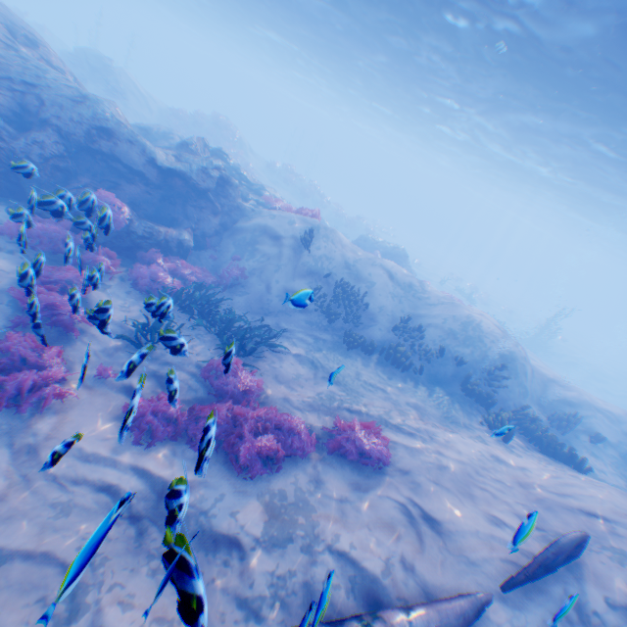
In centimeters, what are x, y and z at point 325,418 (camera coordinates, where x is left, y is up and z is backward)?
(-32, -277, -826)

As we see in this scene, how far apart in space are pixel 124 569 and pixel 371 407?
6439mm

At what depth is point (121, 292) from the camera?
30.4 feet

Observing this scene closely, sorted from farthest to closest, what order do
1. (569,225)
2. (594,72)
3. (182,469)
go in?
1. (569,225)
2. (594,72)
3. (182,469)

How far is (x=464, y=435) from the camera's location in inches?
365

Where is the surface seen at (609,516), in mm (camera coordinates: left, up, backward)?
(-6292, -4316, -6656)

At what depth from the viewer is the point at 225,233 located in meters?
14.1

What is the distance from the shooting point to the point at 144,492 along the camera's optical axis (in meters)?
5.61

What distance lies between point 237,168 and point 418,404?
47.6 ft

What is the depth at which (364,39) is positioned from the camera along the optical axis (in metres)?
19.5

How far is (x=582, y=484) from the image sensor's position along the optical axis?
765 cm

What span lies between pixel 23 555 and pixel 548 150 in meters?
30.3

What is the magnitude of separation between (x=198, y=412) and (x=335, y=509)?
356 cm

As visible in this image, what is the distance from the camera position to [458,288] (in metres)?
34.7

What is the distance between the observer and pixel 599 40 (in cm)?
1007

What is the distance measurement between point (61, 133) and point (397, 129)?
143 feet

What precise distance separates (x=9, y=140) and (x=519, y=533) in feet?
46.8

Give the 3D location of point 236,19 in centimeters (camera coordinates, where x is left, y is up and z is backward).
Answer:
(753, 2883, -3070)

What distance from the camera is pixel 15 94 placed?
9.49 meters

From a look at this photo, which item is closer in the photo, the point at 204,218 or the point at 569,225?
the point at 204,218

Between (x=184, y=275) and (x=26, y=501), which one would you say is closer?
(x=26, y=501)

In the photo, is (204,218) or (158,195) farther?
(204,218)

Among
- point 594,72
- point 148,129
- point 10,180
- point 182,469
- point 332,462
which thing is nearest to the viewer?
point 182,469
